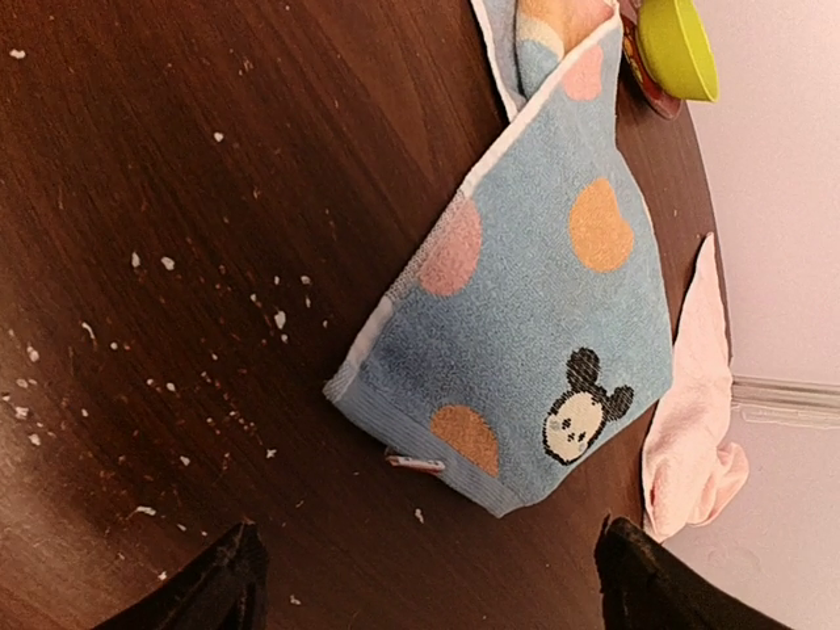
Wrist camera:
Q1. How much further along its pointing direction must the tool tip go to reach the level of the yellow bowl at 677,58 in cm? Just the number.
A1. 26.9

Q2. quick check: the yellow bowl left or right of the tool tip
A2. right

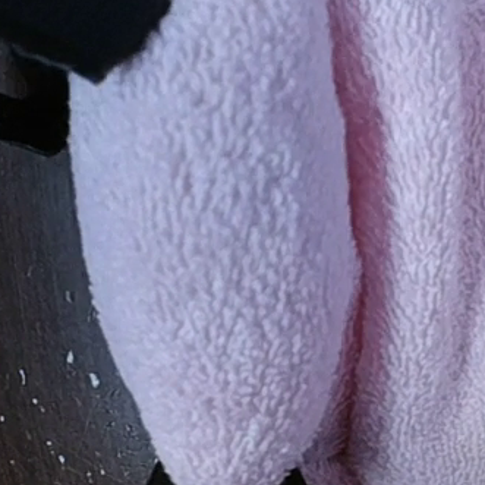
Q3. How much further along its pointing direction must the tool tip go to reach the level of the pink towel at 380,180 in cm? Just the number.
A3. 1.4

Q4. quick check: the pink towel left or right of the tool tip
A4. right

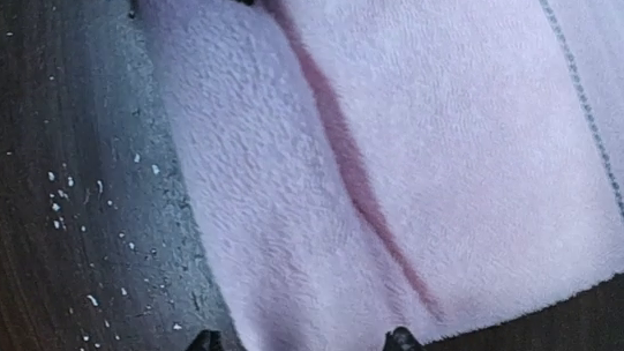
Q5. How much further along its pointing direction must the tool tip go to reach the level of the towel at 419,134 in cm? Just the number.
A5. 4.6

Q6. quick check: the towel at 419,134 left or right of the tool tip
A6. right

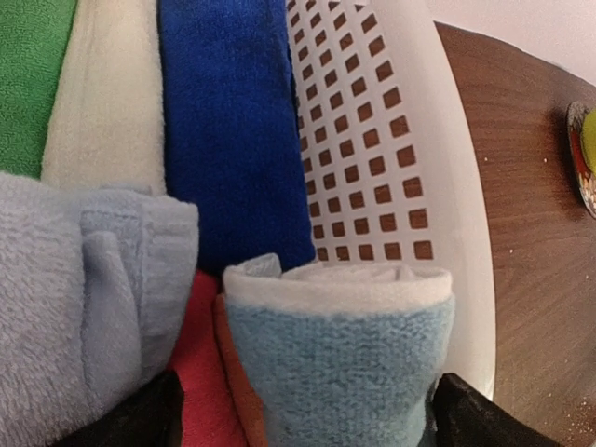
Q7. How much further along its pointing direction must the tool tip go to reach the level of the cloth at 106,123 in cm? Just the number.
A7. 3.1

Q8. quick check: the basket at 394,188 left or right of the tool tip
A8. right

